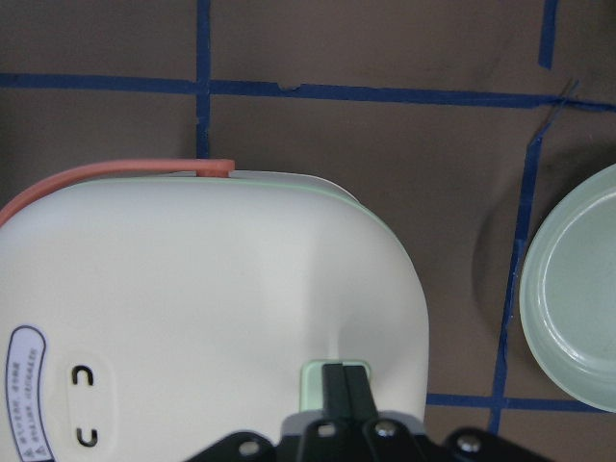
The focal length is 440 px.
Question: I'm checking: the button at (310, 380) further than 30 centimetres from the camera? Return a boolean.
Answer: false

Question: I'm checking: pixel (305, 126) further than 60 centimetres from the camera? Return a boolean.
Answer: false

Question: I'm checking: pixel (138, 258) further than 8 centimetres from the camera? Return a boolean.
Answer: true

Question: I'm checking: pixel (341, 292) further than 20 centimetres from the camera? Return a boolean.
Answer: false

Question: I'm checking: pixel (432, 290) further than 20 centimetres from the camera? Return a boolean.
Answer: true

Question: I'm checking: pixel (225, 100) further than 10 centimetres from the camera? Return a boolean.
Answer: true

